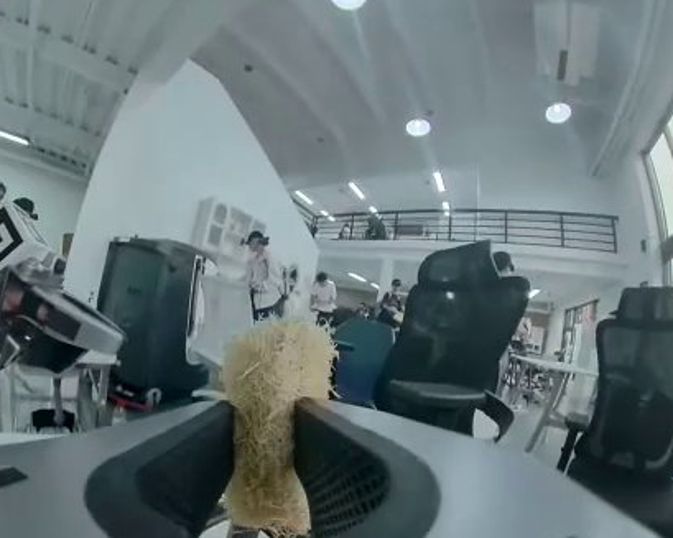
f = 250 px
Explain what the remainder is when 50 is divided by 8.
The remainder is 2, because 8 times 6 is 48.
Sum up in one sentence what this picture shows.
A gripper holds a tan, fibrous, loofah-like object in a bright, high-ceilinged room with office chairs and several people in the background.
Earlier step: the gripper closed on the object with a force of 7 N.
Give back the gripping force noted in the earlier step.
7 N
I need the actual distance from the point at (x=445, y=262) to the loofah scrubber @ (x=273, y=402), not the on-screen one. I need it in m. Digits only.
0.99
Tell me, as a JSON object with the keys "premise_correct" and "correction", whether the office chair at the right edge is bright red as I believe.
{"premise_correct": false, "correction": "The office chair at the right edge is black, not bright red."}
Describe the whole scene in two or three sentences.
In the foreground, two dark gripper fingers pinch a straw-coloured, fibrous object. Behind it is a large white indoor space with office chairs, tables and people standing or working. A railed upper level runs across the back, and round lights hang from the ceiling.
